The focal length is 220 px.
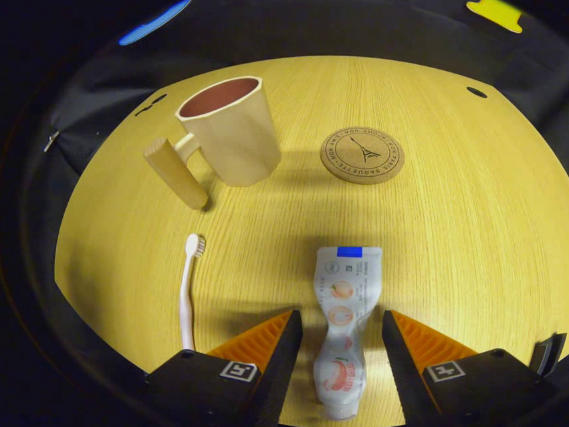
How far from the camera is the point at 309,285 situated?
0.169m

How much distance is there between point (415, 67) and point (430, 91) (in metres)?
0.170

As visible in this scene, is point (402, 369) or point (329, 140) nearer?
point (402, 369)

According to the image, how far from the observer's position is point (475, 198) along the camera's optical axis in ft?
0.553

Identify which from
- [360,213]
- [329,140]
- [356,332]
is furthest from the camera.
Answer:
[329,140]

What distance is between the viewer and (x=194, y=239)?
0.208 meters

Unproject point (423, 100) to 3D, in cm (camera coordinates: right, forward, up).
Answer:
(22.6, 27.1, 23.5)

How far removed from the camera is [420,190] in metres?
0.190

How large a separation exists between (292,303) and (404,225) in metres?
0.129

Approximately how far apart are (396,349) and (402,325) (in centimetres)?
2.1

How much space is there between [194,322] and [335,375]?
5.63 inches

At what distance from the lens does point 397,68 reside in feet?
1.149

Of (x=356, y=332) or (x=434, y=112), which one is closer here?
(x=356, y=332)

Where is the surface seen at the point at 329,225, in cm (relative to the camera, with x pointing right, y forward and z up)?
(4.1, 19.3, -1.3)

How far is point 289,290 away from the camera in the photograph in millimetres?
171

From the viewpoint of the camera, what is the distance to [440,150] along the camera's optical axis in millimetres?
211

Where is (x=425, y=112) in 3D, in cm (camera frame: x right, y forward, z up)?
(21.1, 25.4, 19.1)

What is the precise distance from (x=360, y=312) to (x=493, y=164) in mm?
285

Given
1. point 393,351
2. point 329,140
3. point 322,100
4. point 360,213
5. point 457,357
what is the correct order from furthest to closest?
point 322,100 → point 329,140 → point 360,213 → point 393,351 → point 457,357

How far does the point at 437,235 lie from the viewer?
0.162 m

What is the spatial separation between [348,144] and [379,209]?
107mm

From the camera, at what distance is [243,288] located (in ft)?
0.597

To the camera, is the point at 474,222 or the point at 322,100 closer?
the point at 474,222
